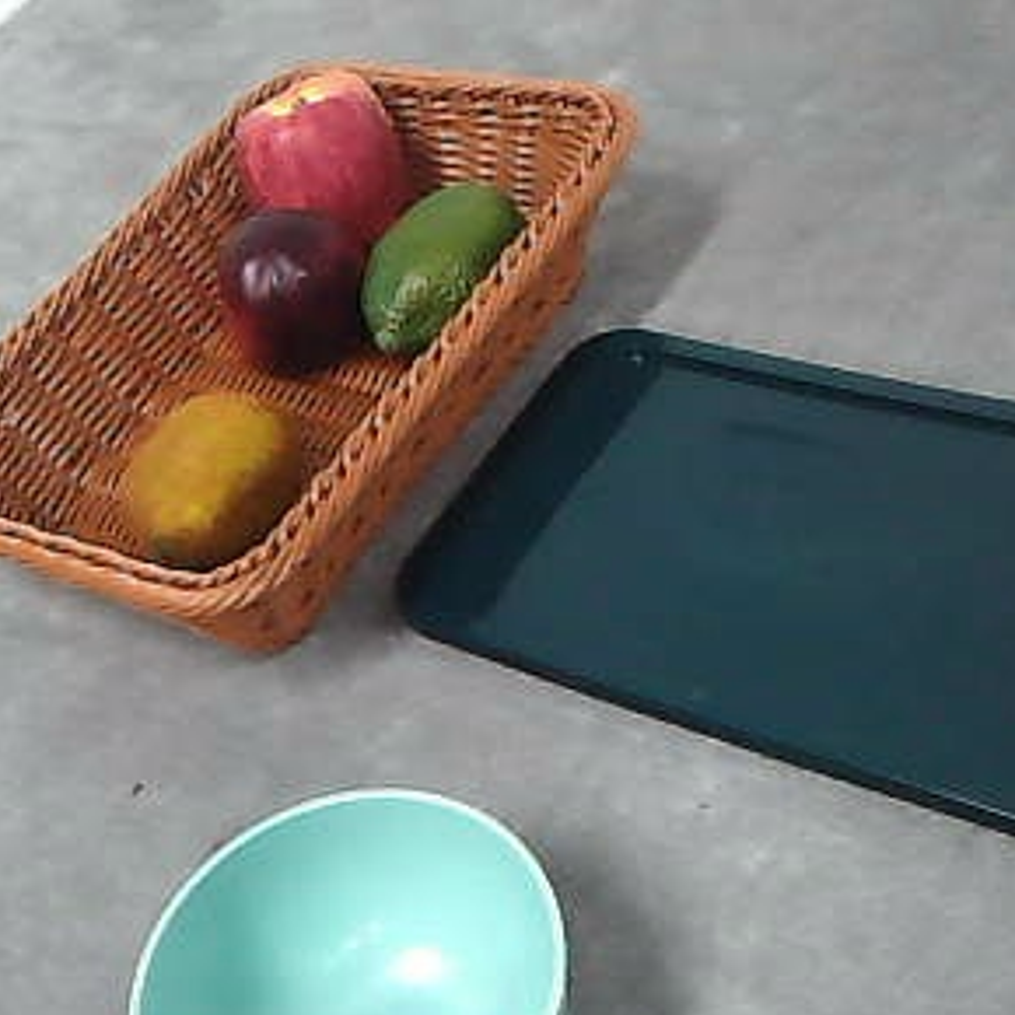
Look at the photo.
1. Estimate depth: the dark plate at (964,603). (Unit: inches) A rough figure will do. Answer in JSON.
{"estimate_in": 20}
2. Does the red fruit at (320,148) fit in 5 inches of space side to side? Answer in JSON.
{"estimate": true}
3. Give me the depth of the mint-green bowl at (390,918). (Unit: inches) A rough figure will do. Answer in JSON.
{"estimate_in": 18}
